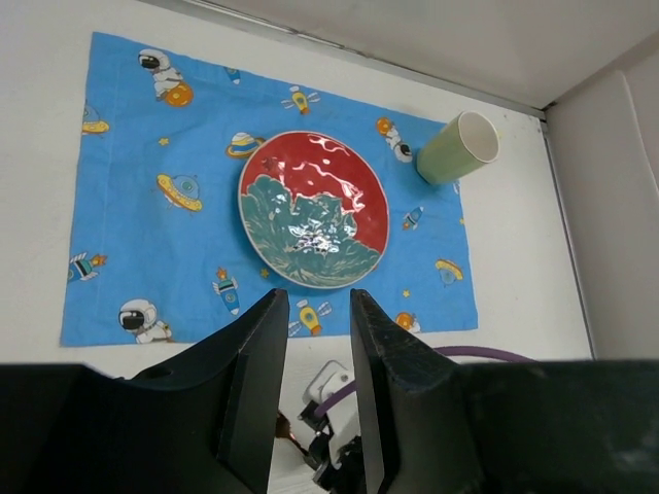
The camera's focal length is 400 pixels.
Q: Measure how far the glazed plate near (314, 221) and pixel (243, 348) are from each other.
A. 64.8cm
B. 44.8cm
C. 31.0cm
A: B
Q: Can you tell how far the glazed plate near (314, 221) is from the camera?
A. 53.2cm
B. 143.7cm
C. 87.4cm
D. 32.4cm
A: A
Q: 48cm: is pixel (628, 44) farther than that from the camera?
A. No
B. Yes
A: B
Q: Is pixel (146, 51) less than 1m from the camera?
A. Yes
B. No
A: A
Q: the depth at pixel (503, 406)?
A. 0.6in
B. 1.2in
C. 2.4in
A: B
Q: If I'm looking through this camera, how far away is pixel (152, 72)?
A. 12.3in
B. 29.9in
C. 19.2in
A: C
